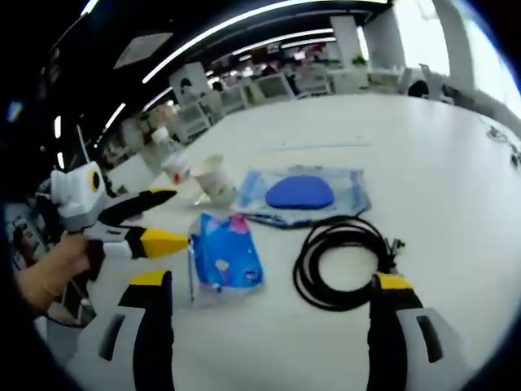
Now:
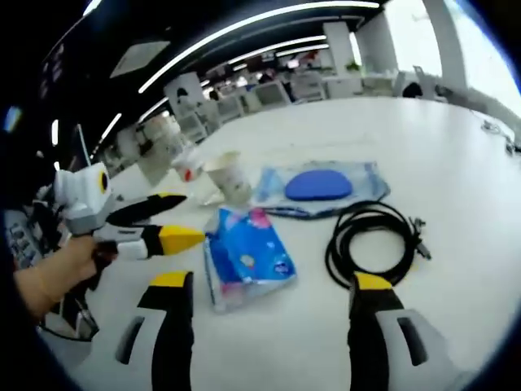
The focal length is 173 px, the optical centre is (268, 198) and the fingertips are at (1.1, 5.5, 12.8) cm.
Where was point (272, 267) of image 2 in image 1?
[243, 274]
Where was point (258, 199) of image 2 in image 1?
[240, 204]
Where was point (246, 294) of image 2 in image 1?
[219, 296]
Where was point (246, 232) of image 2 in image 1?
[224, 237]
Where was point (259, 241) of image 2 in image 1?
[235, 247]
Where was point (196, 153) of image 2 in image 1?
[185, 156]
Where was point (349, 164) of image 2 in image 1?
[335, 171]
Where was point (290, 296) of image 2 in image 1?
[258, 302]
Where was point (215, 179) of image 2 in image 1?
[200, 182]
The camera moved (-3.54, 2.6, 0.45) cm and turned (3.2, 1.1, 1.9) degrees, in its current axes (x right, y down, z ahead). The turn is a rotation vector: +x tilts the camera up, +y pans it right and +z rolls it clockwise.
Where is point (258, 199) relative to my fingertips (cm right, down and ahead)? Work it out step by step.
In image 1: (240, 204)
Lens distortion: small
With the camera's turn undone = (240, 204) rotated by (-3.2, -1.1, -1.9) degrees = (237, 215)
Shift in x = 237 − 258 = -21 px
Pixels from centre = 237 − 268 = -31 px
Depth = (focal length × move right − pixels from centre × move ahead) ÷ shift = (173 × (-3.54) − (-31) × 0.45) ÷ (-21) = (-612.42 − (-13.95)) ÷ (-21) = -598.47 ÷ (-21) = 28.5 cm
Right of the camera = (x − centre x) × depth ÷ focal length = (258 − 268) × 28.5 ÷ 173 = -1.6 cm
Down from the camera = (y − centre y) × depth ÷ focal length = (199 − 198) × 28.5 ÷ 173 = 0.2 cm
Offset = (right, down, depth) − fingertips = (-1.6, 0.2, 28.5) − (1.1, 5.5, 12.8) = (-2.7, -5.3, 15.7) cm
Between the fingers? no
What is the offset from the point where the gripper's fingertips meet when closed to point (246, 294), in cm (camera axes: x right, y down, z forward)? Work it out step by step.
In image 1: (219, 296)
Lens distortion: too large to triangulate
Estimated depth ≈ 17.1 cm
Right of the camera ≈ -2.4 cm
Down from the camera ≈ 10.7 cm
Offset = (right, down, depth) − fingertips = (-2.4, 10.7, 17.1) − (1.1, 5.5, 12.8) = (-3.5, 5.2, 4.3) cm
Between the fingers? no
